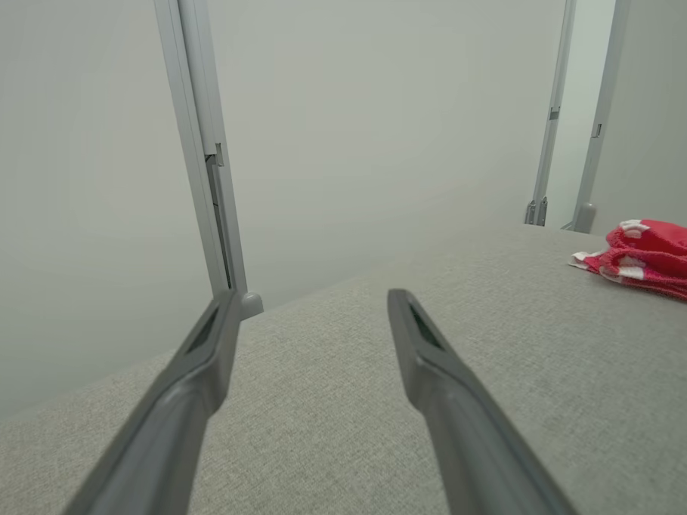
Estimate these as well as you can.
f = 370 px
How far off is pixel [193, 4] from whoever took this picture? Around 48.8 cm.
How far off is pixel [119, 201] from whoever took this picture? Around 48.6 cm.
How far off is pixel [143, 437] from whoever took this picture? Around 5.8 cm.
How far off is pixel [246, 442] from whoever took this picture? Around 20.7 cm.
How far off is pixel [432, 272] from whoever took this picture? Around 43.2 cm.
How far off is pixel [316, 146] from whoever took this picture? Around 67.0 cm.
